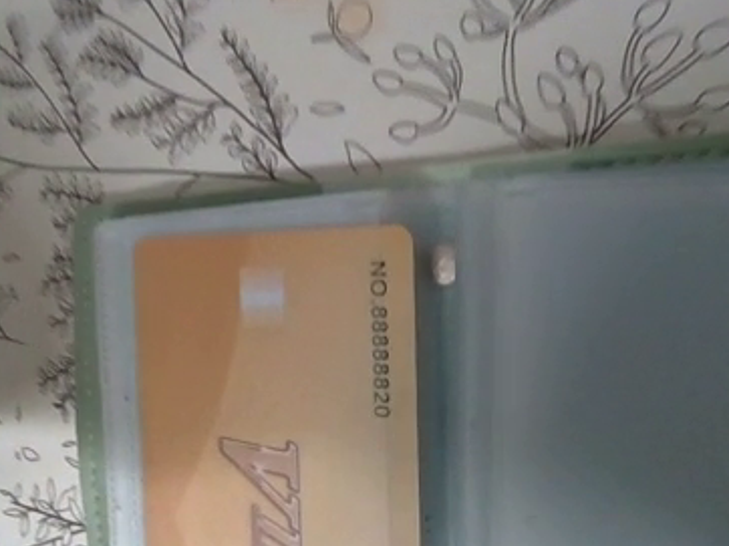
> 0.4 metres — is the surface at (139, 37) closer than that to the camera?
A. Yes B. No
A
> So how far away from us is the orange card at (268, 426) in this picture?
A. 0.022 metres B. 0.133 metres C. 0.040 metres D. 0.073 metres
B
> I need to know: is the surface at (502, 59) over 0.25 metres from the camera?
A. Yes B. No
B
